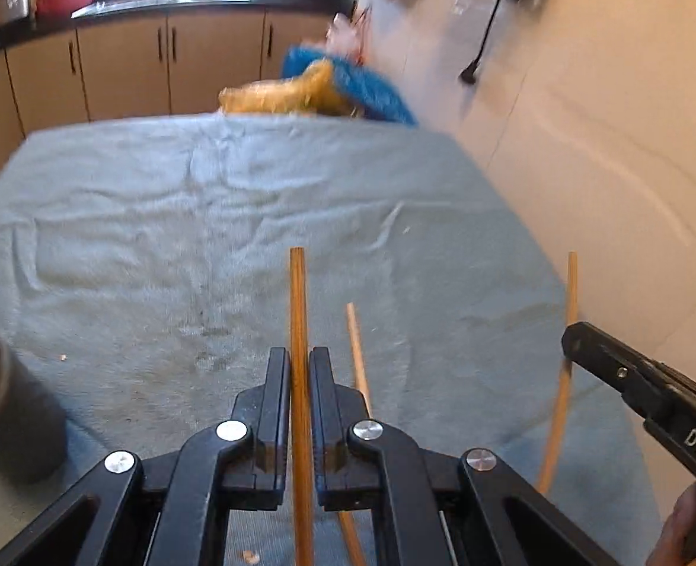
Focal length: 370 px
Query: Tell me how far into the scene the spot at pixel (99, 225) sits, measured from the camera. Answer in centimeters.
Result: approx. 29.2 cm
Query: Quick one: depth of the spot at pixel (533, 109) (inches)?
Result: approx. 20.0 in
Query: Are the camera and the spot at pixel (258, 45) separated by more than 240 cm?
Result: no
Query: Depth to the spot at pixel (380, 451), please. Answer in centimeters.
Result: approx. 7.5 cm
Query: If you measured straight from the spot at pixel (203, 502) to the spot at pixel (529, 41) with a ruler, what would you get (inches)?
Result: approx. 27.4 in
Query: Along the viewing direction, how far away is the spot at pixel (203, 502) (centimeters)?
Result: approx. 5.6 cm
